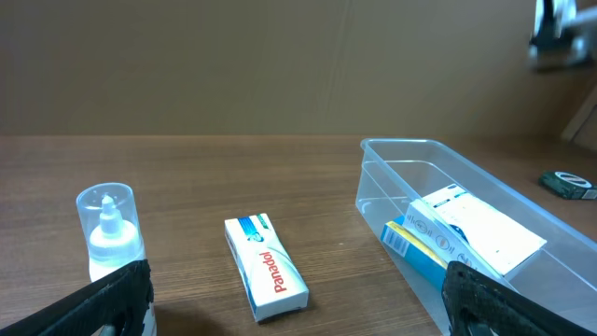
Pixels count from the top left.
The container seen at (411, 166) is on the left or the right of the end effector? Reply in plain English.
My answer: right.
What's the approach-axis offset to the bottle seen at (106, 208) from the fingertips? Reply in plain English.
Approx. 8.2 centimetres.
how far till the fingertips are even with the container seen at (411, 166)
Reply in plain English.
Close to 32.6 centimetres.
How far sideways must you move the gripper to be aligned with the bottle seen at (106, 208)? Reply in plain English.
11.6 centimetres to the left or so.
